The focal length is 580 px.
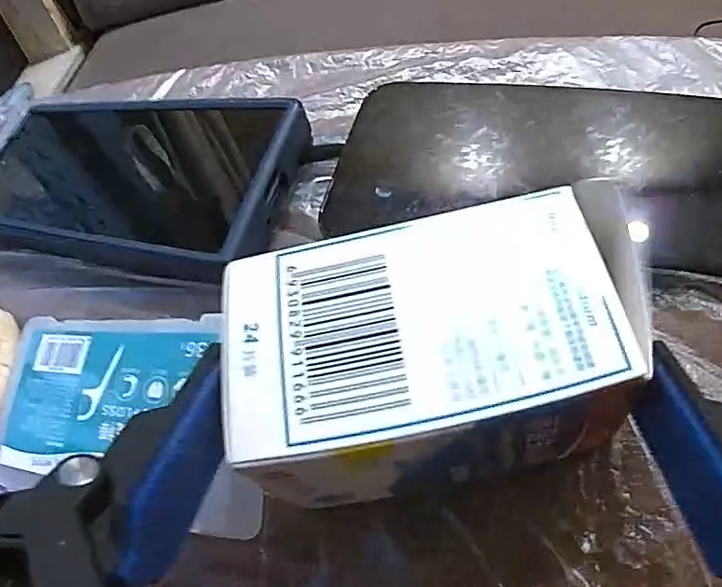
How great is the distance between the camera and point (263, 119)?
0.623ft

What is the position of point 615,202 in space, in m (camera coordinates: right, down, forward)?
(0.052, -0.018, 0.108)

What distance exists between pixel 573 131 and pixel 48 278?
0.643 ft

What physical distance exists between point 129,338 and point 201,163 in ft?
0.228

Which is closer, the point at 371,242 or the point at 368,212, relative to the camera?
the point at 371,242

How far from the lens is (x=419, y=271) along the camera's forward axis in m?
0.110

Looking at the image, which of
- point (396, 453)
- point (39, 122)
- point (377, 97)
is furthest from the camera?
point (39, 122)

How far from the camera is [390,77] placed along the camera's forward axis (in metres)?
0.207

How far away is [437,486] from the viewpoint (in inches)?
4.77

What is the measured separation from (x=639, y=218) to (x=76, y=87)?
4.149 feet

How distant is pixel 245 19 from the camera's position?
3.430 ft

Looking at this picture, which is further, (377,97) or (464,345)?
(377,97)

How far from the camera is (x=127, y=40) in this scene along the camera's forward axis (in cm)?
113.4

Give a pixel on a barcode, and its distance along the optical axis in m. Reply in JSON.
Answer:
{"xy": [347, 344], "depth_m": 0.106}

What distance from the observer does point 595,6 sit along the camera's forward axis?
0.835 metres

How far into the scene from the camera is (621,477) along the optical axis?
12.0 centimetres

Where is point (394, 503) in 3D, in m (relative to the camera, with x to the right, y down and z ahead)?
(0.007, 0.051, 0.133)

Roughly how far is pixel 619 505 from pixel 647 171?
0.097 metres
